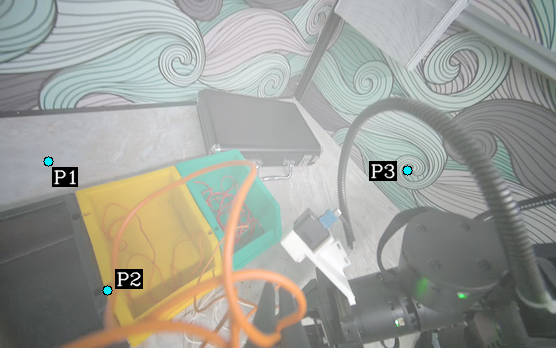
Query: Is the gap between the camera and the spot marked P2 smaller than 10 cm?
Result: Nope
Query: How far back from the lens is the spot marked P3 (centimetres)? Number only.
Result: 63.1
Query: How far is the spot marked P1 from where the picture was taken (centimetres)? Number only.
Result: 32.4
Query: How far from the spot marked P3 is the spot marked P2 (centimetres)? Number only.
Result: 75.5
